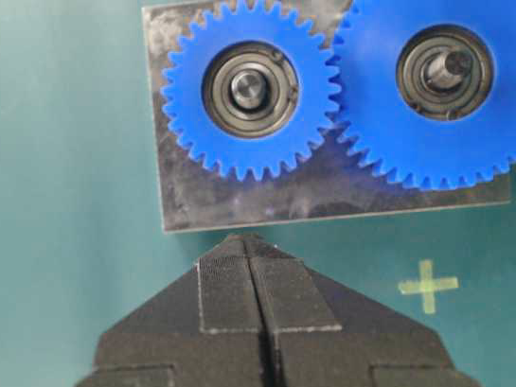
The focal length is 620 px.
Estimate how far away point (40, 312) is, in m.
0.300
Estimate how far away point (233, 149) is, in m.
0.213
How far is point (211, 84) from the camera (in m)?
0.215
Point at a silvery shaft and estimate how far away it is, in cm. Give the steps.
Pixel: (248, 87)
Opposite edges: (249, 70), (249, 109)
Apparent span = 109 - 70 = 39 px
Physical span: about 1.3 cm
Distance = focal length * physical span / apparent span = 620 * 1.3 / 39 = 20.7 cm
